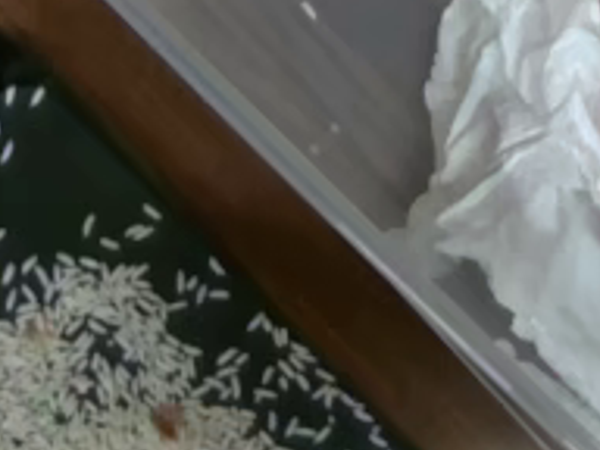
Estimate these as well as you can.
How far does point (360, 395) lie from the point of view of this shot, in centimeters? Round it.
Roughly 32 cm

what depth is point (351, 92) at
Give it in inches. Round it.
Roughly 13 in

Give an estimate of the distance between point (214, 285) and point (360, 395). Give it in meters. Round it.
Roughly 0.06 m

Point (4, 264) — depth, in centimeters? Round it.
Roughly 34 cm

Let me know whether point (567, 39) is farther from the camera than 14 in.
No

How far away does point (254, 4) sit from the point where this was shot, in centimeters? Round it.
Roughly 33 cm

